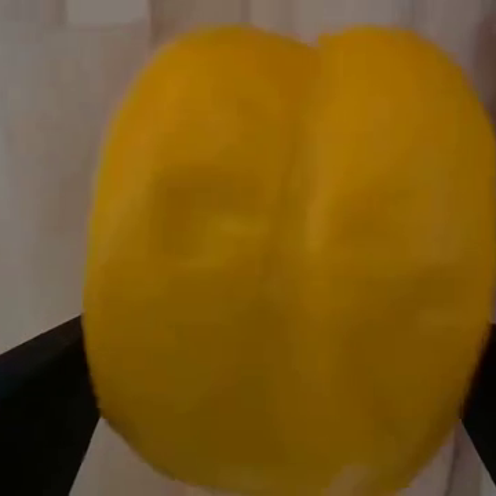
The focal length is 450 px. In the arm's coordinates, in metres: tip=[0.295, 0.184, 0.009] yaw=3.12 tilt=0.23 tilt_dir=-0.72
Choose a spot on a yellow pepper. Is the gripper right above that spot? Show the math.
Yellow pepper: at (290, 262)
Going straight down, the gripper lands at: (285, 330)
Error right in the picture ≈ 0.003 m
Error up in the picture ≈ 0.026 m
Picture right, in the arm's axes = (cos(yaw), sin(yaw)) = (cos(3.12), sin(3.12)) = (-1.000, 0.022)
Picture up, in the arm's axes = (-sin(yaw), cos(yaw)) = (-0.022, -1.000)
Move = error right × picture right + error up × picture up = 0.003 × (-1.000, 0.022) + 0.026 × (-0.022, -1.000) = (-0.004, -0.026) m
Goal = tip + move = (0.295, 0.184) + (-0.004, -0.026) = (0.291, 0.158) m
Length of the move = √((-0.004)² + (-0.026)²) = 0.026 m
Lined up (within 0.02 m)? 0.026 ≥ 0.02, so no
